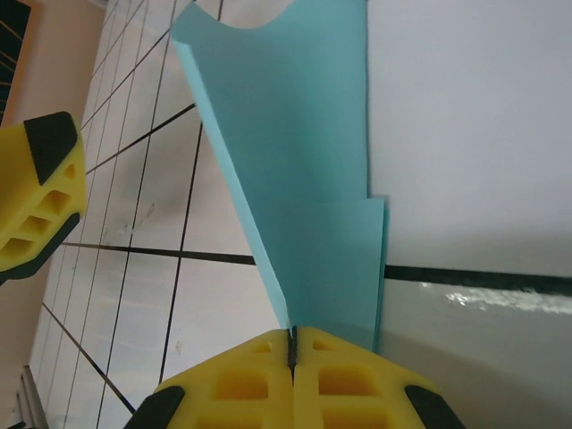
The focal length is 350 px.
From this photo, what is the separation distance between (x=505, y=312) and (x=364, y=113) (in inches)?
2.87

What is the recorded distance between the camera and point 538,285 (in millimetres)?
74

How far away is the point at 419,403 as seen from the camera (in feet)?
0.188

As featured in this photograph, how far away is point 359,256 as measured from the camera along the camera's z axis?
108 millimetres

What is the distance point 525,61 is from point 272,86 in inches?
3.23

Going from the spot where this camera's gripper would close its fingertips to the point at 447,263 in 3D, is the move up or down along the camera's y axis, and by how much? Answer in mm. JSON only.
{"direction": "up", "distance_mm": 23}

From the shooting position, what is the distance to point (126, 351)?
24.9cm

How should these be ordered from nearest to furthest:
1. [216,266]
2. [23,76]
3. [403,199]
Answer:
1. [403,199]
2. [216,266]
3. [23,76]

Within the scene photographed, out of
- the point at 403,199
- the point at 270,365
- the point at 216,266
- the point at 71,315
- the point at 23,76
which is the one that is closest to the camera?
the point at 270,365

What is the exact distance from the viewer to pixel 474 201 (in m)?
0.087

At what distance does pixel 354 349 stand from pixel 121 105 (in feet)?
1.374

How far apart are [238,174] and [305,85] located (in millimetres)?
46

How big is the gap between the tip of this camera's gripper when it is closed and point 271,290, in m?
0.031

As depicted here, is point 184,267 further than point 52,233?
Yes

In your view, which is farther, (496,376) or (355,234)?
(355,234)

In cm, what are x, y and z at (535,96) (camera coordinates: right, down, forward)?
(5.8, -2.8, 8.1)

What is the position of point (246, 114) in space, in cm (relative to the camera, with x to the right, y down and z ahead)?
(-1.4, -3.7, 12.5)

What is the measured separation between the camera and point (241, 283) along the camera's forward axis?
0.513 feet

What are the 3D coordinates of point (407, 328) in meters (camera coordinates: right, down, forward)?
(0.033, 0.029, 0.094)

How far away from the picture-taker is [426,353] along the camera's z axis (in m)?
0.089

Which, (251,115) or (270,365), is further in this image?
(251,115)

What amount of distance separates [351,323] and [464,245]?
39 millimetres

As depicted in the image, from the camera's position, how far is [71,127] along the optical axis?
0.130 metres

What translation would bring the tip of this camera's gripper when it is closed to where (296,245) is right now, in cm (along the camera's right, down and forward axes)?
(0.2, -2.5, 2.8)

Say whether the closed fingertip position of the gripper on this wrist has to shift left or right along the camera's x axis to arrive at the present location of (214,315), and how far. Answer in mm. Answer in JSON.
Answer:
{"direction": "left", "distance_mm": 36}

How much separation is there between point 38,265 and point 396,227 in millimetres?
144

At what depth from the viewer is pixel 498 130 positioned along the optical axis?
8.6 centimetres
